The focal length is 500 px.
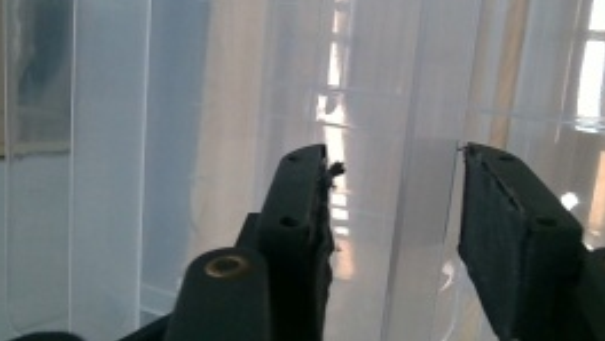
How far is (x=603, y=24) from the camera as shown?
227 mm

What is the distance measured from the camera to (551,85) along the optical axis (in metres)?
0.245

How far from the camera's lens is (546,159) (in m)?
0.249

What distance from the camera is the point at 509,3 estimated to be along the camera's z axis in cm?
25.0

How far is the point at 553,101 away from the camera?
0.245 metres

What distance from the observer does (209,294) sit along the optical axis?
6.6 cm

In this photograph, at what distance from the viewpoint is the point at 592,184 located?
23.8cm

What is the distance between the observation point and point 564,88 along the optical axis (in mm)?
241
